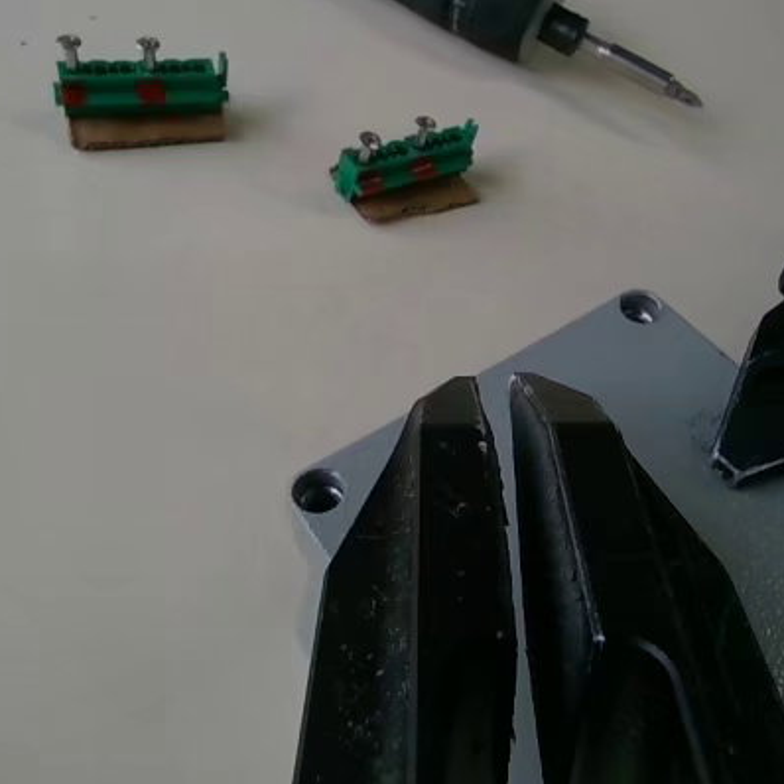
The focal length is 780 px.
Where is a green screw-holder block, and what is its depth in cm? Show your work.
Pixel: (398, 166)
Endpoints: (335, 177), (471, 146)
Apparent size = √((471 − 335)² + (177 − 146)²) = 139 px
True size ≈ 4.4 cm
Distance = focal length × true size / apparent size = 780 × 4.4 / 139 = 24.7 cm
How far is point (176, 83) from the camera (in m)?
0.223
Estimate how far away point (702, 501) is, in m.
0.113
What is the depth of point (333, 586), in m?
0.067
